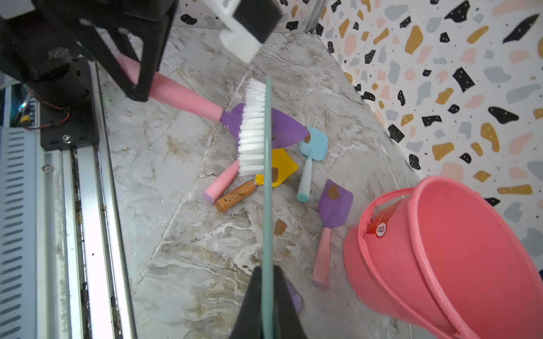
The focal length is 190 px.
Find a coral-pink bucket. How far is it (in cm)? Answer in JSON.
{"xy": [440, 266], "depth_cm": 34.7}
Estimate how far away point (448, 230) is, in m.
0.338
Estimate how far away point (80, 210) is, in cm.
29.1
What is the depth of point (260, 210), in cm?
37.0
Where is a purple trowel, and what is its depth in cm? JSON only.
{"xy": [336, 198], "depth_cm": 42.0}
